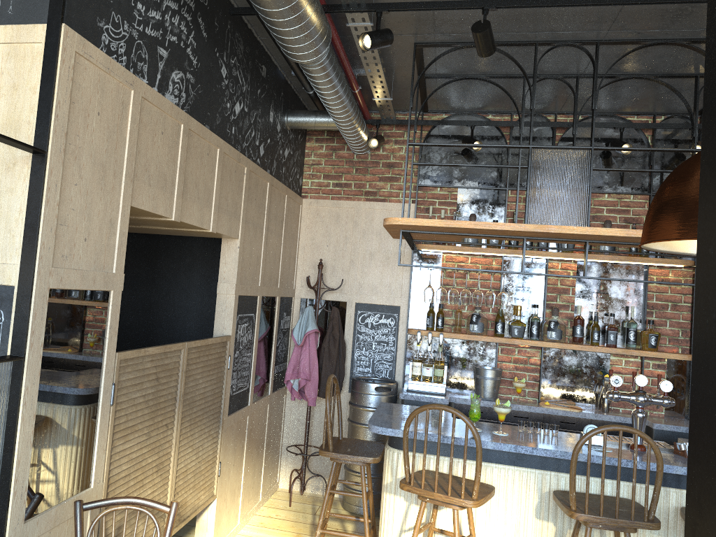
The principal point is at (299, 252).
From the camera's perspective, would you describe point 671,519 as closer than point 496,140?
Yes

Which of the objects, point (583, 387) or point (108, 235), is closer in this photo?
point (108, 235)

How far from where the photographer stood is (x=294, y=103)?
5.03 metres

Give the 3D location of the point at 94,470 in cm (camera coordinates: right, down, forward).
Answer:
(-80, 85, 241)

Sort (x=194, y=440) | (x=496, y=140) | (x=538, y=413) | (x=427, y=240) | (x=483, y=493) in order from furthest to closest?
(x=496, y=140) > (x=538, y=413) > (x=427, y=240) > (x=194, y=440) > (x=483, y=493)

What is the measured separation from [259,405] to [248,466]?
433mm

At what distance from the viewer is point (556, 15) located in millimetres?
3373

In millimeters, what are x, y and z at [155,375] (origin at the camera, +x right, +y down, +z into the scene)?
(-674, 578, 2890)

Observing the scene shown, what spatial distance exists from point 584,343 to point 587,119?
5.90ft

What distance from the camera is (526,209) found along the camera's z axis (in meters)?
3.65

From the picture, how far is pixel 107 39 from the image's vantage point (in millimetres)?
2327

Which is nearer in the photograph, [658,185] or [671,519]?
[671,519]

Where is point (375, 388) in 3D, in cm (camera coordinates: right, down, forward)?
(61, 109, 495)

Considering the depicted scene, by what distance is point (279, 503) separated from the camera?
494cm

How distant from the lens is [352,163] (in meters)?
5.41

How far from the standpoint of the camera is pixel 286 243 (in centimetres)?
504

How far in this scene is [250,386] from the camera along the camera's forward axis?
4.34 m

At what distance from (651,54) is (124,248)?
3357 millimetres

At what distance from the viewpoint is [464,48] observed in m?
3.86

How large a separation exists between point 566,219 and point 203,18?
7.68 ft

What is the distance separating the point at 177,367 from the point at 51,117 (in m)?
1.54

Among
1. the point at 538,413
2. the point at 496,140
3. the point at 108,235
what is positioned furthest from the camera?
the point at 496,140

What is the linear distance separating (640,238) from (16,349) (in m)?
3.05
